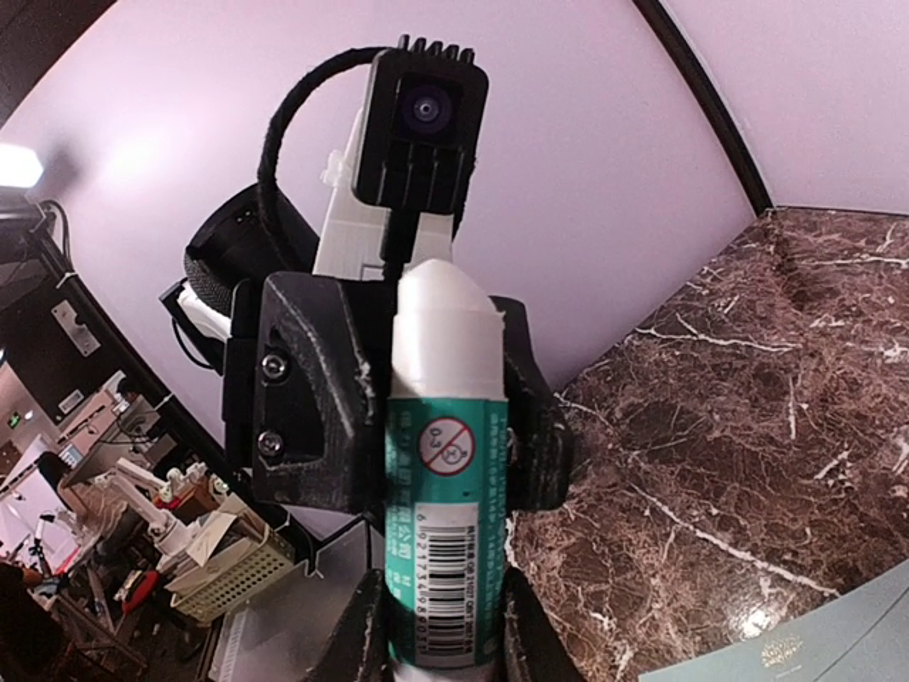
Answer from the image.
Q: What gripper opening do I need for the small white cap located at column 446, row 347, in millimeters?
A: I'd say 19 millimeters.
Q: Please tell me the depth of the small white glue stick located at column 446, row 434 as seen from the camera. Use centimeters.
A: The camera is 7.8 centimeters from the small white glue stick located at column 446, row 434.
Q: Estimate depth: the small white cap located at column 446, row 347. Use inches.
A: I'd estimate 3.2 inches.
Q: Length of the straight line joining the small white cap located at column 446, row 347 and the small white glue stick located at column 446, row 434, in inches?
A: ~0.6 inches
